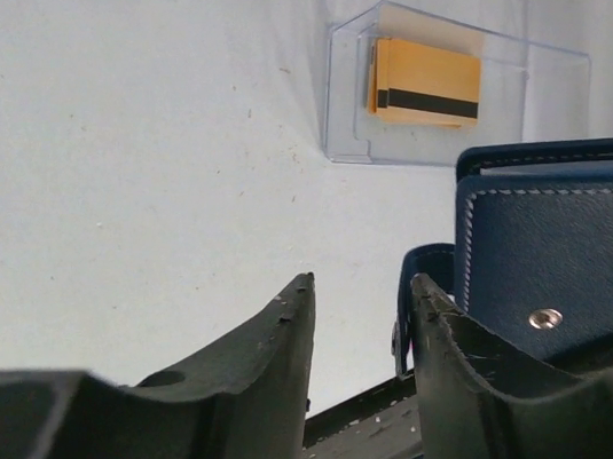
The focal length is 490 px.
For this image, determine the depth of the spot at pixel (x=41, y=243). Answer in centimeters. 28.3 cm
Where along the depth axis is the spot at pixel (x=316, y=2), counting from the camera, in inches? 12.9 in
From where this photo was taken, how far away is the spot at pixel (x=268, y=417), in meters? 0.086 m
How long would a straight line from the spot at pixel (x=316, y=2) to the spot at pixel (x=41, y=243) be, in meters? 0.222 m
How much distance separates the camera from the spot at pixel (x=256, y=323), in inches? 4.2 in
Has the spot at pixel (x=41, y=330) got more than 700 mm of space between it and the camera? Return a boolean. False
